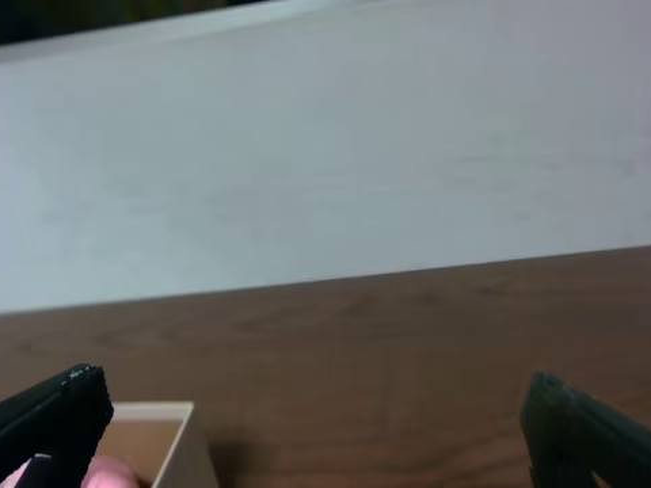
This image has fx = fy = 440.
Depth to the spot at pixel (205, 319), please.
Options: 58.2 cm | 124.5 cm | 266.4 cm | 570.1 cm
58.2 cm
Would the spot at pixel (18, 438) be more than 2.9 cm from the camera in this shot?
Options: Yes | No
Yes
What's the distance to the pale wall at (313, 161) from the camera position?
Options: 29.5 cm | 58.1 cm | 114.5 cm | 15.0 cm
58.1 cm
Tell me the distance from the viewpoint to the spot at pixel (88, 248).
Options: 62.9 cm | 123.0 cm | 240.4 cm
62.9 cm
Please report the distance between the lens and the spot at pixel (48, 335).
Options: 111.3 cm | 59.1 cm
59.1 cm
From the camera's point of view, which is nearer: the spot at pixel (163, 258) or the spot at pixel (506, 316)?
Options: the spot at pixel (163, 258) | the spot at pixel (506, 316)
the spot at pixel (506, 316)
